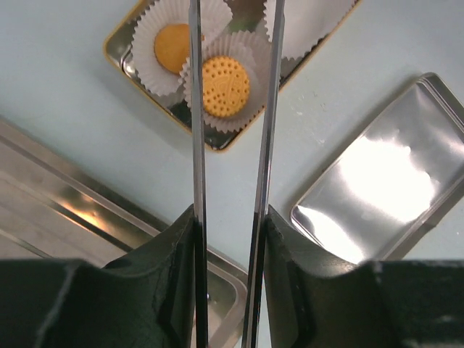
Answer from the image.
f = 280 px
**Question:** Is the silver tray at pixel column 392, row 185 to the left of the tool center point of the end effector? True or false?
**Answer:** False.

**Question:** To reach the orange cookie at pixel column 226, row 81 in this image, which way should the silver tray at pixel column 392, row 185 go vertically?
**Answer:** up

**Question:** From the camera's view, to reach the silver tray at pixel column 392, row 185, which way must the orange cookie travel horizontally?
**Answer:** right

